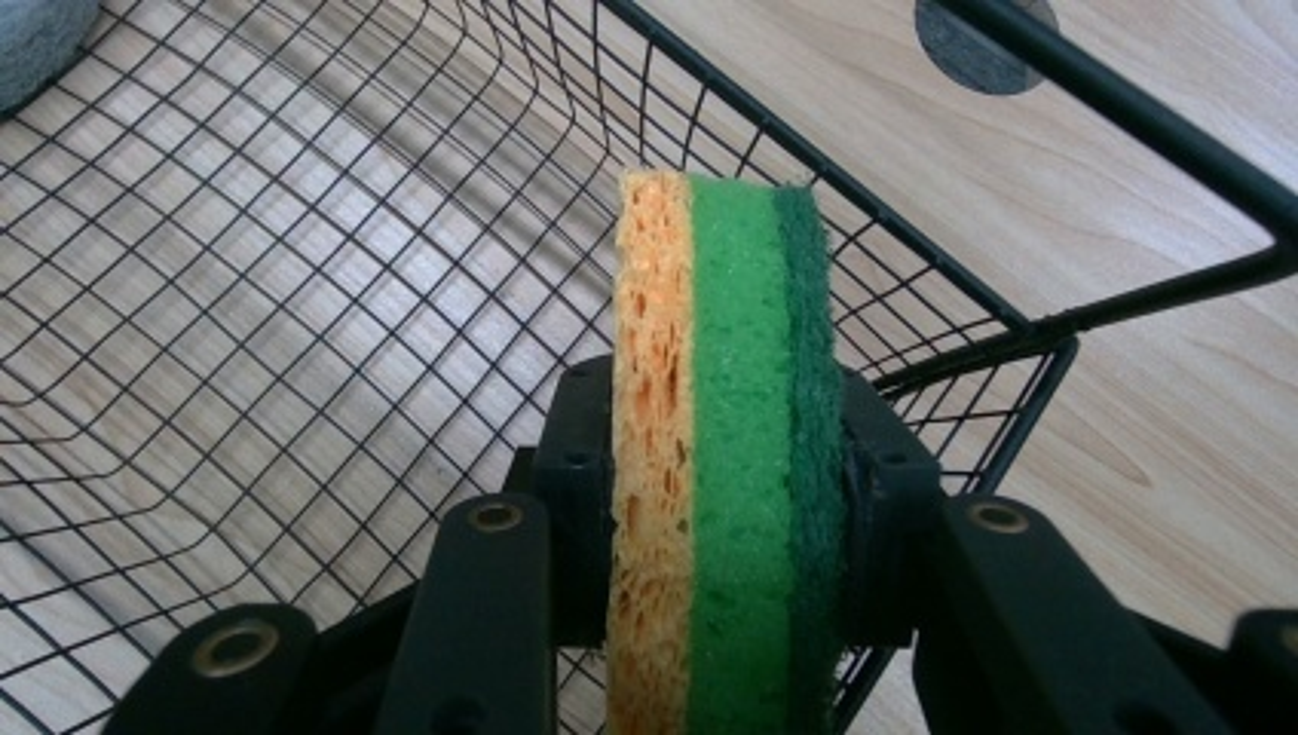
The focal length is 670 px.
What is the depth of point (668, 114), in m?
0.194
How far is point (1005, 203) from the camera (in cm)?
20.0
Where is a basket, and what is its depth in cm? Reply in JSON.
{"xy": [307, 176], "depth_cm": 18.0}
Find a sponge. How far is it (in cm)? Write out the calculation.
Pixel: (727, 500)
Opposite edges: (614, 451), (838, 456)
Span in pixels = √((838 - 614)² + (456 - 451)²) = 224 px
True span ≈ 2.5 cm
Distance = focal length · true span / span in pixels = 670 · 2.5 / 224 = 7.5 cm
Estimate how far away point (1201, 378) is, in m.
0.195
